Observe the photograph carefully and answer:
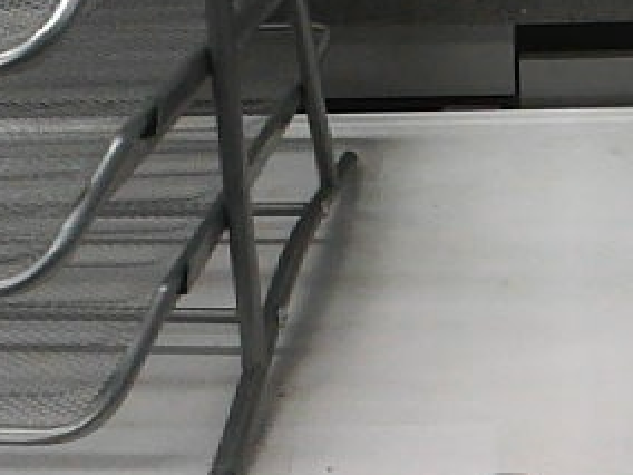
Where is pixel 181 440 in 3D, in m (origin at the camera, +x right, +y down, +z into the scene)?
(-0.050, 0.077, 0.425)

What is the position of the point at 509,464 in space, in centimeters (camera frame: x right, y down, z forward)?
(6.9, 8.2, 38.8)

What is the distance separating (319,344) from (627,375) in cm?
13.2

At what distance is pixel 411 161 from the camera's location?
63.0cm

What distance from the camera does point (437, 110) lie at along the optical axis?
699 mm

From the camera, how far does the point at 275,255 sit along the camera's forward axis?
534 millimetres

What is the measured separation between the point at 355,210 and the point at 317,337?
4.76 inches

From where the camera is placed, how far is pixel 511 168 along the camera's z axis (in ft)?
1.995

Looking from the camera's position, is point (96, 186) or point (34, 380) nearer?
point (96, 186)

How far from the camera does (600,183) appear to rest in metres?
0.580

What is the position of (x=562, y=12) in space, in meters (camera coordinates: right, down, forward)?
(0.146, -0.135, 0.646)

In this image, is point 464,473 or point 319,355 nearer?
point 464,473

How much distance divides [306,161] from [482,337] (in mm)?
201

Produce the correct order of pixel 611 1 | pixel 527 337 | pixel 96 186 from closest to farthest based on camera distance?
pixel 96 186
pixel 527 337
pixel 611 1

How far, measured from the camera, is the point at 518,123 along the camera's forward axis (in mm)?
661

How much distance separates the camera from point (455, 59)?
67.6cm

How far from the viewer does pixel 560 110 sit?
2.215 ft

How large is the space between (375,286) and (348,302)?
0.061ft

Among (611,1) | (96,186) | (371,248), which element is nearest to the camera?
(96,186)

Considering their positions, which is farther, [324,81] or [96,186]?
[324,81]

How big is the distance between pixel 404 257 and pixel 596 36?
22.8cm

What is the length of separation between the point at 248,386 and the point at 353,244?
140mm

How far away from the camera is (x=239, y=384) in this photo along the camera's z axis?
432mm
